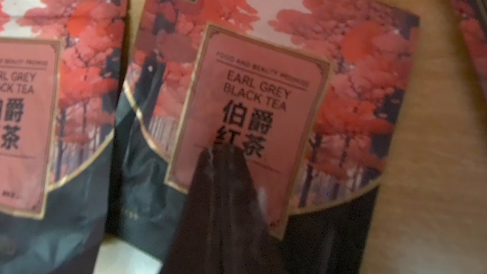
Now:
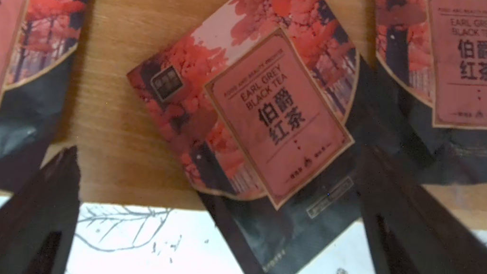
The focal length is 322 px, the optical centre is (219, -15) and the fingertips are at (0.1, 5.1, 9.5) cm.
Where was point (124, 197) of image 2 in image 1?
out of view
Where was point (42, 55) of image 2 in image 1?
[79, 146]
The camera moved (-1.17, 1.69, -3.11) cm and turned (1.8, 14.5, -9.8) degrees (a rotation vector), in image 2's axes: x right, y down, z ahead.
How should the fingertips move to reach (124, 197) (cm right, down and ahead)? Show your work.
Same point in image 1: out of view, so can't triangulate
Depth by eye ≈ 11.7 cm
Right of the camera ≈ -3.4 cm
Down from the camera ≈ 7.2 cm
From the fingertips = (right, down, depth) - fingertips = (-3.4, 7.2, 11.7) - (0.1, 5.1, 9.5) = (-3.5, 2.1, 2.2) cm
Would the fingertips close on that exact spot? no
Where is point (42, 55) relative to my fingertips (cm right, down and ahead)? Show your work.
Same point in image 1: (79, 146)
Lens distortion: small
With the camera's turn undone = (79, 146) rotated by (-1.8, -14.5, 9.8) degrees = (-70, 150)
Parallax in x = -70 - 42 = -112 px
Pixels from centre = -70 - 219 = -289 px
Depth = (focal length * move right - pixels from centre * move ahead) / parallax = (322 * (-1.17) - (-289) * (-3.11)) / (-112) = (-376.74 - 898.79) / (-112) = -1275.53 / (-112) = 11.4 cm
Right of the camera ≈ -6.3 cm
Down from the camera ≈ 2.3 cm
From the fingertips = (right, down, depth) - fingertips = (-6.3, 2.3, 11.4) - (0.1, 5.1, 9.5) = (-6.4, -2.8, 1.9) cm
Would the fingertips close on that exact spot? no
